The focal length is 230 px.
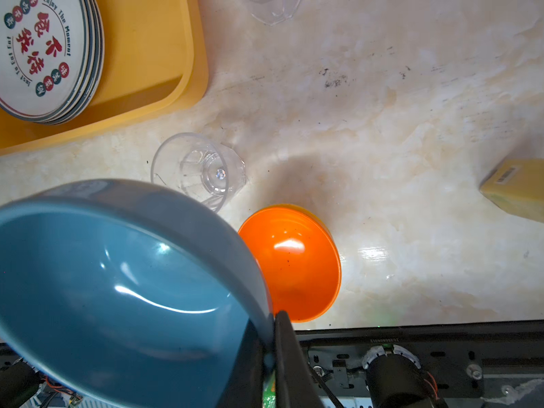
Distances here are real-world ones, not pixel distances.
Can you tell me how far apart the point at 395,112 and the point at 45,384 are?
0.705 m

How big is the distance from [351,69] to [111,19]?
0.321m

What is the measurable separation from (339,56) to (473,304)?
0.315 m

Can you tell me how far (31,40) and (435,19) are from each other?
1.661 feet

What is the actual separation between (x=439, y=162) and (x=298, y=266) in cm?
19.5

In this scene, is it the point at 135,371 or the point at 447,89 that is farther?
the point at 447,89

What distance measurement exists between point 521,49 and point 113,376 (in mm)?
422

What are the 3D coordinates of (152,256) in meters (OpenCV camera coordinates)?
(-0.066, 0.027, 0.127)

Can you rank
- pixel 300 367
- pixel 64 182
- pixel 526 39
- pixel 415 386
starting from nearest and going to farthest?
pixel 300 367
pixel 526 39
pixel 415 386
pixel 64 182

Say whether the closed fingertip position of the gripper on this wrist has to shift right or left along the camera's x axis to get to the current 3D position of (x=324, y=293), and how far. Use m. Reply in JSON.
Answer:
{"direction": "right", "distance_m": 0.054}

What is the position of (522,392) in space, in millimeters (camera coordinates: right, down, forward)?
(287, 201, 276)

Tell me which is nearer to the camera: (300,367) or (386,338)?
(300,367)

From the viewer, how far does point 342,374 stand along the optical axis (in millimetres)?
305

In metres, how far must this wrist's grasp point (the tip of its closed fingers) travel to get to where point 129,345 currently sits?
0.090

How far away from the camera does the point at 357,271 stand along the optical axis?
0.974ft

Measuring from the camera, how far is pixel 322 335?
1.043 ft

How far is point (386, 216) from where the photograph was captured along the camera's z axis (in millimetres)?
280

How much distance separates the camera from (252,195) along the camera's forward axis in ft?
1.005

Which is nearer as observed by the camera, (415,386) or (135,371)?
(135,371)

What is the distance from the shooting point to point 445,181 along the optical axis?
0.262m

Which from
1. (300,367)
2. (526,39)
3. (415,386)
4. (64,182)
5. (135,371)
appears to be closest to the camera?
(300,367)

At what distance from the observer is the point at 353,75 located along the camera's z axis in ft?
0.853

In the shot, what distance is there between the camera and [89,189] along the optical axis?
0.072 metres

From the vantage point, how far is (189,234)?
7.2 centimetres

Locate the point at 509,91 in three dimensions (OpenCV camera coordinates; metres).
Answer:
(0.248, -0.110, 0.237)

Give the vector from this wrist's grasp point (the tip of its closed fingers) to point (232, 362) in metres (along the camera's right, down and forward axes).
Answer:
(-0.017, 0.028, 0.021)

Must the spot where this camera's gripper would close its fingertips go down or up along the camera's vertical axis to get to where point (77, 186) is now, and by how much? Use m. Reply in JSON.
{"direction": "up", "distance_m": 0.052}
